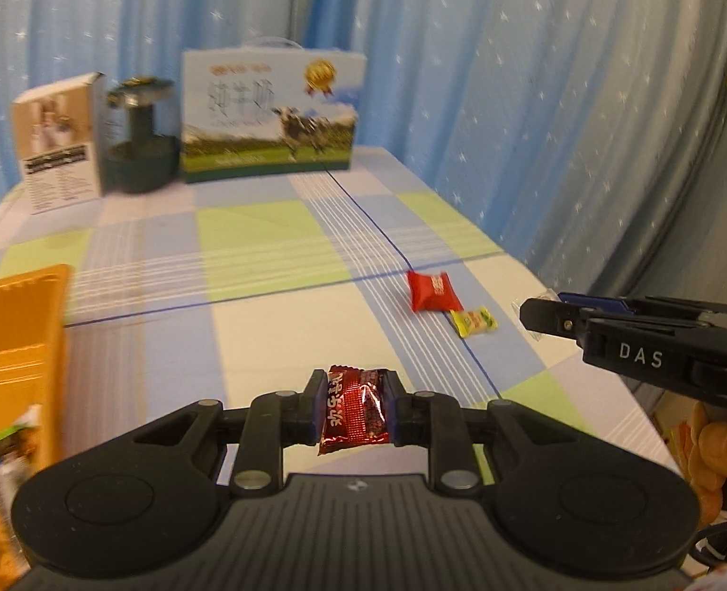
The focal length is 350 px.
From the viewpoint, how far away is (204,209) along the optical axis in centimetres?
42.5

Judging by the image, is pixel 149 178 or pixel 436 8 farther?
pixel 436 8

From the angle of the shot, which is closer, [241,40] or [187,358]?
[187,358]

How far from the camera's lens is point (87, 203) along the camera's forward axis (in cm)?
39.8

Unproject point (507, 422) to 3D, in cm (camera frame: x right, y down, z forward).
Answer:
(3.8, 3.4, 8.4)

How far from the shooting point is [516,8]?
1.743 ft

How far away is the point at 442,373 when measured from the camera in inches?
11.93

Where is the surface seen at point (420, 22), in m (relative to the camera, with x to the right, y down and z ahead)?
(0.123, -0.569, 0.570)

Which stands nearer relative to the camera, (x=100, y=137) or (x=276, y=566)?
(x=276, y=566)

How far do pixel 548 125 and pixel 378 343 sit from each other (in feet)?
2.766

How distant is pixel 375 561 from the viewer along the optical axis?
41 millimetres

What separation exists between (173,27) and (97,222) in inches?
19.41

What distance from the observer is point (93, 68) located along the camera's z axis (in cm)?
49.5

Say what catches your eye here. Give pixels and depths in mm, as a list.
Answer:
- dark red foil wrapper (354, 410): 132 mm
- bright red packet (432, 291): 345 mm
- yellow-green sweet (475, 321): 346 mm

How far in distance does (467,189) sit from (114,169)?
30.78 inches

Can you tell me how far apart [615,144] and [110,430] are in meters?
1.195

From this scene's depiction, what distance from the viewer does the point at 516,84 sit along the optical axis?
2.174 ft

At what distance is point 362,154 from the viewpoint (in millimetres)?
663
